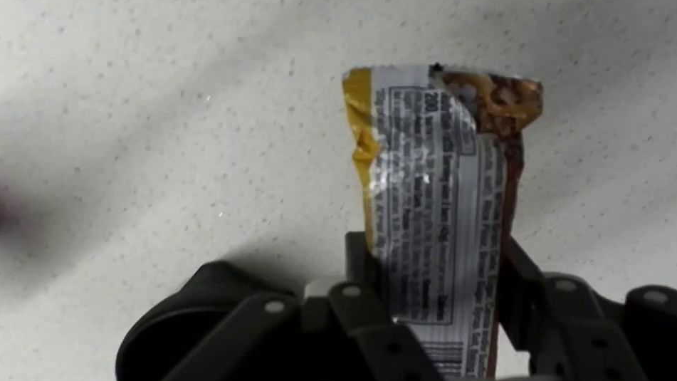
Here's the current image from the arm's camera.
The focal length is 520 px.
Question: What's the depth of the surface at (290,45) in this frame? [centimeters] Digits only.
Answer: 27.2

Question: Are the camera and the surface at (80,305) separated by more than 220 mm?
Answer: yep

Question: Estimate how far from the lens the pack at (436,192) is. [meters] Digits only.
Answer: 0.136

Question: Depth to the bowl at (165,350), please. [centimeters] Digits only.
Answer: 30.6

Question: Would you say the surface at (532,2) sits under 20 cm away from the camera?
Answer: nope

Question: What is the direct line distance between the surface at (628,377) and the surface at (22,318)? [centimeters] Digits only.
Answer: 38.6

